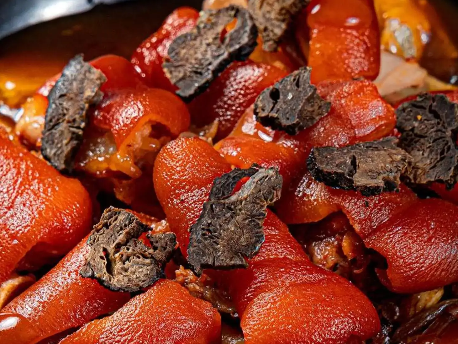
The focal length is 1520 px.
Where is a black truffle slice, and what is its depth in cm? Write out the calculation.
Location: (69, 112)
Edges: (54, 166), (82, 55)
Span in the image = √((82 - 54)² + (166 - 55)²) = 114 px
Actual span ≈ 3.5 cm
Depth = focal length × actual span / span in the image = 1520 × 3.5 / 114 = 46.7 cm
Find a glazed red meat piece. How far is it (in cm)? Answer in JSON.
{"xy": [269, 276], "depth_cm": 40.8}
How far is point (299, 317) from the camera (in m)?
0.397
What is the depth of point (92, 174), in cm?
46.4
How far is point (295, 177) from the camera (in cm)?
43.8
